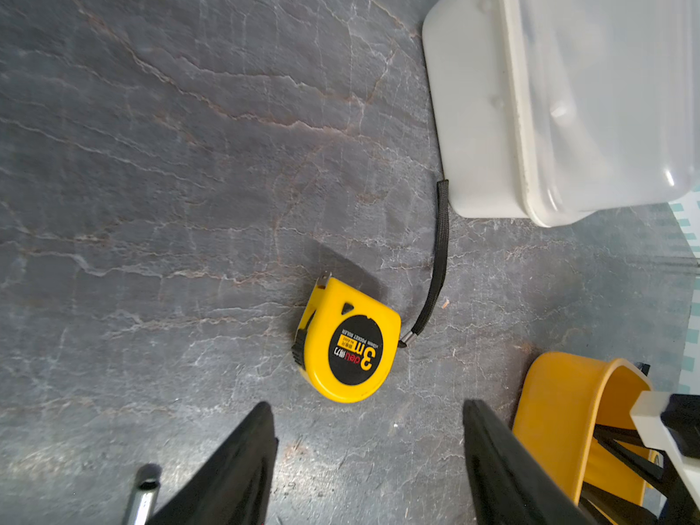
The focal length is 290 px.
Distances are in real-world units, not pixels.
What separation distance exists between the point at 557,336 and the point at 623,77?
10.73 inches

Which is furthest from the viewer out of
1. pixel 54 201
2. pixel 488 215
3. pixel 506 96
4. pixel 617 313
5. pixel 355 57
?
pixel 617 313

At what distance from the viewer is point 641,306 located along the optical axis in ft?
1.444

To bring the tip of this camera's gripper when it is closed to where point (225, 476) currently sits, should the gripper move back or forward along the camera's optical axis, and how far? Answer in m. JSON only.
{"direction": "back", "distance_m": 0.027}

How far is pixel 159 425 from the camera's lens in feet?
0.463

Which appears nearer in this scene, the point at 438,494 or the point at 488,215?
the point at 488,215

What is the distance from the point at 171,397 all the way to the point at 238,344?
3.4 cm

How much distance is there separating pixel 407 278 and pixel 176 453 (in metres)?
0.156

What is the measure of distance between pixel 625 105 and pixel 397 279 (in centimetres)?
14.2

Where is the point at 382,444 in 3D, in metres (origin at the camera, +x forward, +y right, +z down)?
(0.204, 0.023, 0.117)

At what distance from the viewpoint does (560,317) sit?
1.039ft

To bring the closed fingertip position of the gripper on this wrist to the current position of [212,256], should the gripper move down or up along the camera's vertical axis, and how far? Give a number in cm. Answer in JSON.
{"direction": "up", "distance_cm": 5.1}

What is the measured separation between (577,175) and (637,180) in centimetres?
2.3

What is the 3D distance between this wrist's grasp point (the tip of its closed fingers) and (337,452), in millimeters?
111

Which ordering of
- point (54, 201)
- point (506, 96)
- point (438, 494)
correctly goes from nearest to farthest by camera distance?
point (54, 201) → point (506, 96) → point (438, 494)

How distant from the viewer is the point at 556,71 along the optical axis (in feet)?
0.441

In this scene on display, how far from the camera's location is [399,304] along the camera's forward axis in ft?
0.672

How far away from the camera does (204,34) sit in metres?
0.140

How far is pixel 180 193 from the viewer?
13.9cm

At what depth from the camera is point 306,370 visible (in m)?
0.148

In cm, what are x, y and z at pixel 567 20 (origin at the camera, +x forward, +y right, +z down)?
(12.7, 10.0, -10.4)

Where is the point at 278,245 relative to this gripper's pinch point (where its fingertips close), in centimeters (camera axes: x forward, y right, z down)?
(6.5, -4.4, -5.7)

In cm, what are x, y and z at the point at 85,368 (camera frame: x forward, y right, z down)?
(12.8, -10.8, 4.1)

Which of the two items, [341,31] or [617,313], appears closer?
[341,31]

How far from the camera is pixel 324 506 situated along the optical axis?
185mm

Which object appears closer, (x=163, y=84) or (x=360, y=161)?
(x=163, y=84)

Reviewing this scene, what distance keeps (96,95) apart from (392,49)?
0.533ft
